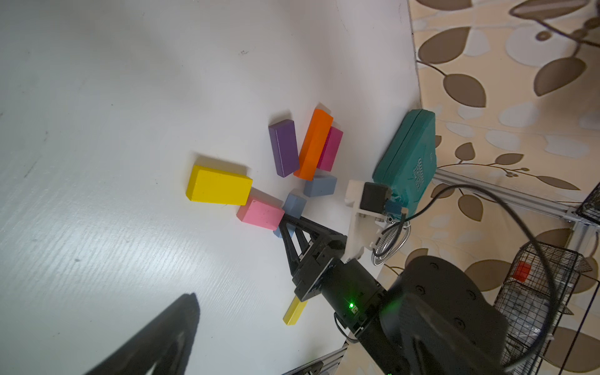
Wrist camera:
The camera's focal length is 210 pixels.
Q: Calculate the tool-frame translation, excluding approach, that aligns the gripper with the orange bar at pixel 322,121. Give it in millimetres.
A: 30 right / 34 up
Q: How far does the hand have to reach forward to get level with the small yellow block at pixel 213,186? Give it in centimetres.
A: 12
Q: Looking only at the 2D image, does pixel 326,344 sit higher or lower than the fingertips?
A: lower
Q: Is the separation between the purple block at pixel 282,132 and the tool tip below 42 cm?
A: yes
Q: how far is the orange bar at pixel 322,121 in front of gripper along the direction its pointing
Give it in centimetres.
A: 22
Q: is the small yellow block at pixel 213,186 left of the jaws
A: yes
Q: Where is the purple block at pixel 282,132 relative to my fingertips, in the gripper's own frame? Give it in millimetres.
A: 20 left / 32 up / 178 forward
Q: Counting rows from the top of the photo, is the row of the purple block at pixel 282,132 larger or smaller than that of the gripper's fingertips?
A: smaller
